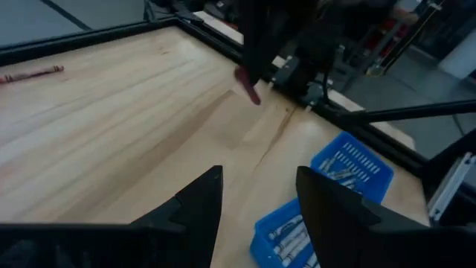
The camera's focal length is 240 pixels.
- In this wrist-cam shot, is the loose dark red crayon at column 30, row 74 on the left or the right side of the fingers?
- Left for the loose dark red crayon at column 30, row 74.
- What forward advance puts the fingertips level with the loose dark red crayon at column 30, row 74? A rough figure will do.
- 27 cm ahead.
